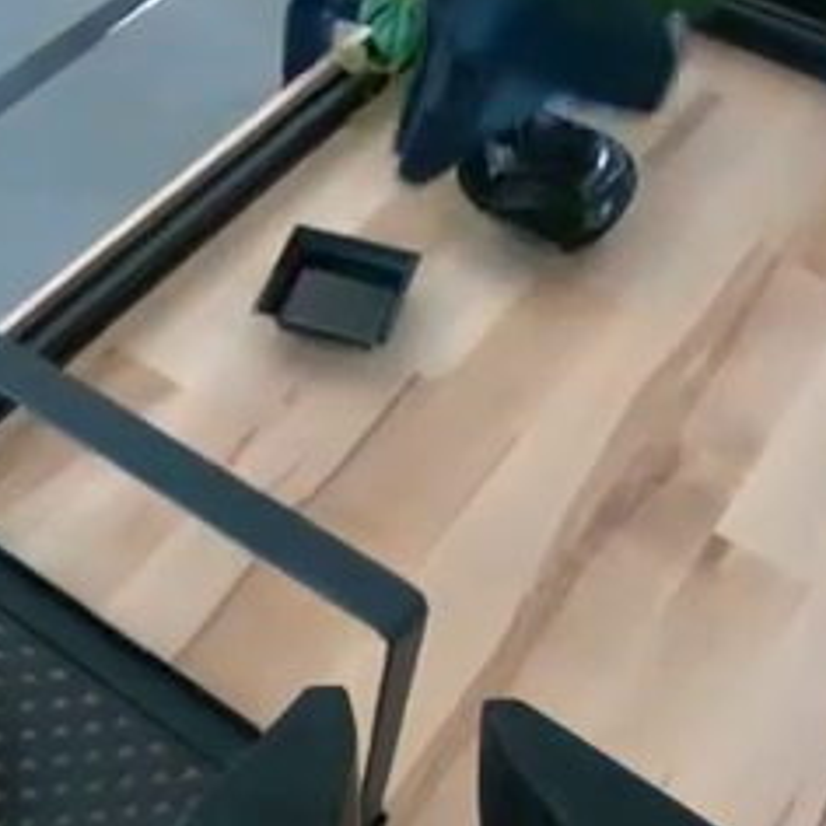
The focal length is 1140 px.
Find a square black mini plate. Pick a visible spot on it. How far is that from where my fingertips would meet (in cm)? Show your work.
Where the fingertips would meet: pixel (429, 744), depth: about 11.0 cm
Square black mini plate: pixel (334, 292), depth: about 52.6 cm
Forward = object depth - fingertip depth = 52.6 - 11.0 = 41.6 cm
Right of the fingertips: about -0.6 cm
Down from the fingertips: about -13.7 cm
Distance = sqrt(forward^2 + right^2 + down^2) = sqrt(41.6^2 + (-0.6)^2 + (-13.7)^2) = 43.8 cm
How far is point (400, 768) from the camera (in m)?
0.406
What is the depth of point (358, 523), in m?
0.464
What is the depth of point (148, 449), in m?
0.288
